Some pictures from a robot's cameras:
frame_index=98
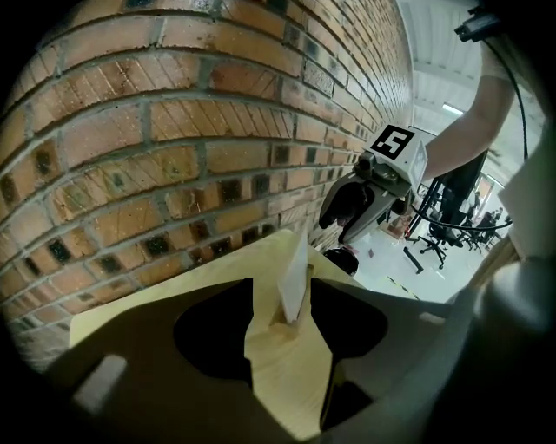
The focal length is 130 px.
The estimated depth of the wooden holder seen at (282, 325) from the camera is 172 mm.
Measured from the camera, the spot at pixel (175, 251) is 199 mm away.
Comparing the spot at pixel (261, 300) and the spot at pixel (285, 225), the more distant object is the spot at pixel (285, 225).
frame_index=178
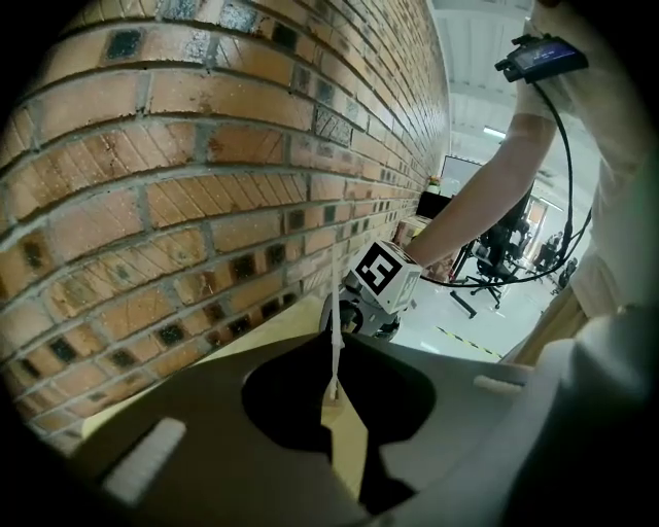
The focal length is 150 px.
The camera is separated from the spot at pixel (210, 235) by 174 mm.
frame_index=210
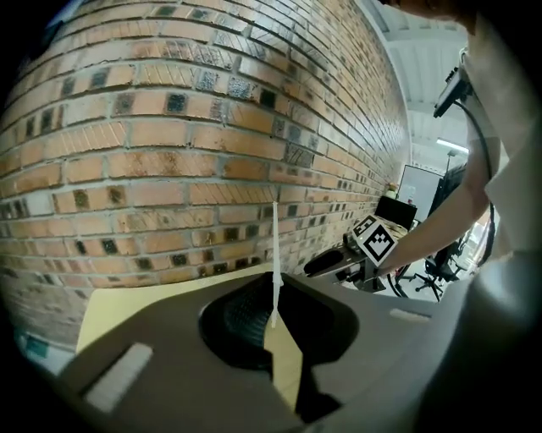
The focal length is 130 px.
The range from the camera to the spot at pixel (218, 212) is 305 mm.
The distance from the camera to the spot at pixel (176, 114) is 172 mm.
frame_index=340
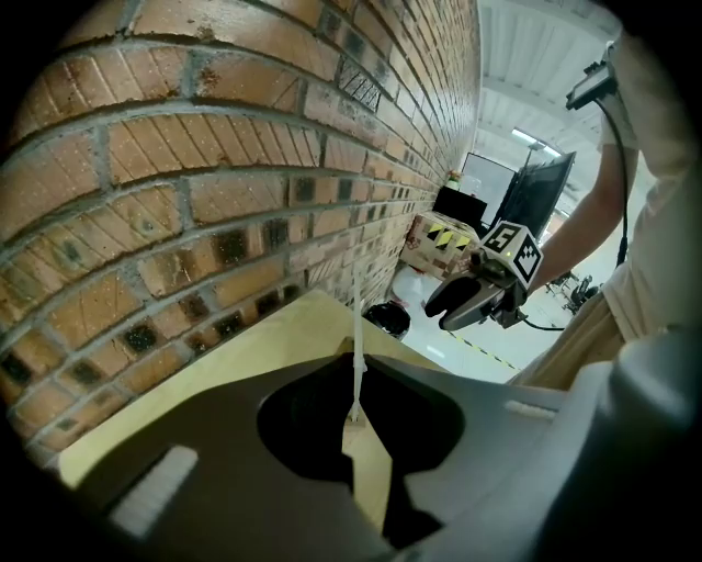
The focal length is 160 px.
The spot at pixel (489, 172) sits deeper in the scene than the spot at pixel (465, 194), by 644 mm.
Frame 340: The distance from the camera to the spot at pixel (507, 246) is 182 mm.
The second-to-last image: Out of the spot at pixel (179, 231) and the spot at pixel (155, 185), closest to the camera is the spot at pixel (155, 185).
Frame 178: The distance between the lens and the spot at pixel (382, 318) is 211 mm.
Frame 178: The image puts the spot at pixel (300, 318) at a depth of 331 mm.
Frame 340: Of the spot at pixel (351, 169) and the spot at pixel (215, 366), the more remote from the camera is the spot at pixel (351, 169).
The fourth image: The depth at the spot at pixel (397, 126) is 313 mm.
